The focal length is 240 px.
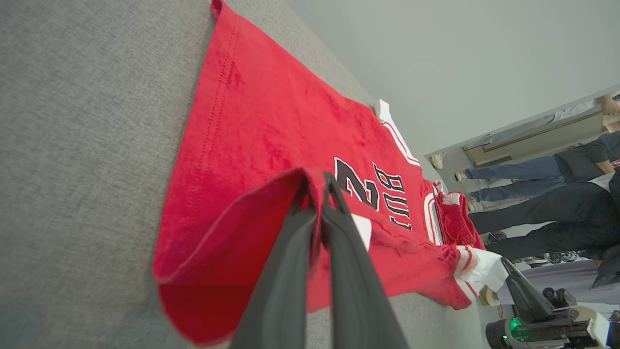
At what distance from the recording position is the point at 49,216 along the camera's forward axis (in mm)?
92

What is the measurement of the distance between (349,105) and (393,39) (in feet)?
1.501

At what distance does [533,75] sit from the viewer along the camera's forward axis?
0.605 meters

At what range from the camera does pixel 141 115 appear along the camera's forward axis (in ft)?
0.411

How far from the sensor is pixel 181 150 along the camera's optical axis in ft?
0.439

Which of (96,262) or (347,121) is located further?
(347,121)

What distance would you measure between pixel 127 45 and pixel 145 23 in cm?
2.3

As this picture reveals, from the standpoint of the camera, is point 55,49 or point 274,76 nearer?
point 55,49

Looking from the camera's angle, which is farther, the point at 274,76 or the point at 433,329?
the point at 433,329

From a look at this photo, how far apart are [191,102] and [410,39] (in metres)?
0.633

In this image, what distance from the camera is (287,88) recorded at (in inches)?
8.50

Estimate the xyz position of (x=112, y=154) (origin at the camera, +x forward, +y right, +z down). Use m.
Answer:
(0.112, -0.095, -0.006)

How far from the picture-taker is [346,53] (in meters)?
0.661

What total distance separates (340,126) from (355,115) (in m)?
0.033

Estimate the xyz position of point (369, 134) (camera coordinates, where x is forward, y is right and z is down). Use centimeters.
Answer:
(29.5, 7.4, -4.0)

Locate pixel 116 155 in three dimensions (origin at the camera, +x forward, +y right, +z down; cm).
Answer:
(11.3, -9.3, -0.6)

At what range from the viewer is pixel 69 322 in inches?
3.54

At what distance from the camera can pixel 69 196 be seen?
9.8cm

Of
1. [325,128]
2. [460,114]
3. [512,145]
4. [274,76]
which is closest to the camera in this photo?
[274,76]

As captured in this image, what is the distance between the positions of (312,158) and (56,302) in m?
0.171

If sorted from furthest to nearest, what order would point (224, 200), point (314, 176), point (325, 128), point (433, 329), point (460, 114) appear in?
point (460, 114)
point (433, 329)
point (325, 128)
point (224, 200)
point (314, 176)

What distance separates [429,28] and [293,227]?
685mm

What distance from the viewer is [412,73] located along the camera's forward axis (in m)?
0.674
